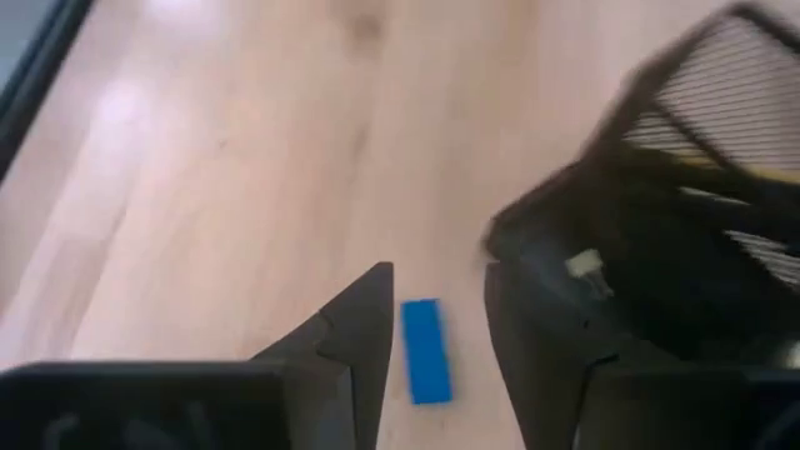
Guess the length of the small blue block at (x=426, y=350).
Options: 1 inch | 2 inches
2 inches
